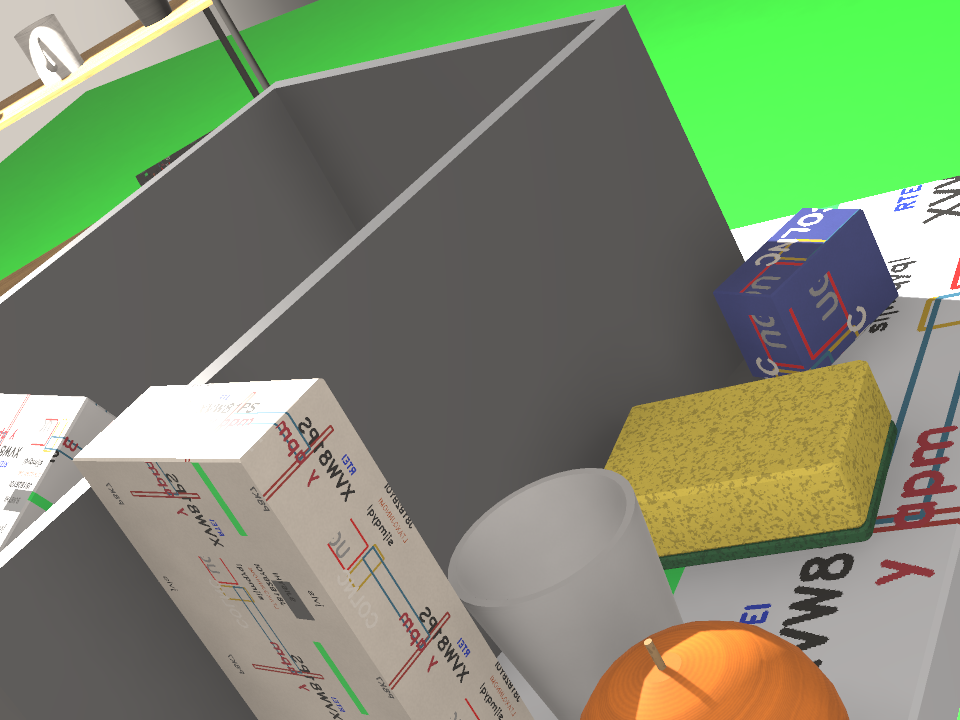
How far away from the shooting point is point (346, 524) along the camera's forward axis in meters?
0.475

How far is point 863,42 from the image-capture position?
10.186 ft

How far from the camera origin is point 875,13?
10.509ft

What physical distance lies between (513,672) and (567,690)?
4.10 inches

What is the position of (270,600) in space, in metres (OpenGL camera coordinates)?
(-0.064, -0.074, -0.494)

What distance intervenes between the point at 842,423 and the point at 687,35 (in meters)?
3.157

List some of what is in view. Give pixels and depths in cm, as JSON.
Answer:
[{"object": "cup", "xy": [578, 608], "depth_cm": 50.3}]

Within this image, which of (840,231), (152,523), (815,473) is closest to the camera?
(152,523)

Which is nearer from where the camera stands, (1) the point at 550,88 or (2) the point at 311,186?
(1) the point at 550,88

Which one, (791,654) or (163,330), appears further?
(163,330)

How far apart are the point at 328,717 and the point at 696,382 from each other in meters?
0.267

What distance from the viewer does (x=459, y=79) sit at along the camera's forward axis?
77.1 centimetres

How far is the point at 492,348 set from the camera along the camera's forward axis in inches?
25.11

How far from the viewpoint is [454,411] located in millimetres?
624

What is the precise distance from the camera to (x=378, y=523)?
484 mm

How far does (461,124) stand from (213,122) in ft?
14.722

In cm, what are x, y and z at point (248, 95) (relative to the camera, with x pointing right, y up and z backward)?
(-75.4, 86.1, -523.8)

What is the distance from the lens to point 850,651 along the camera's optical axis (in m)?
0.546
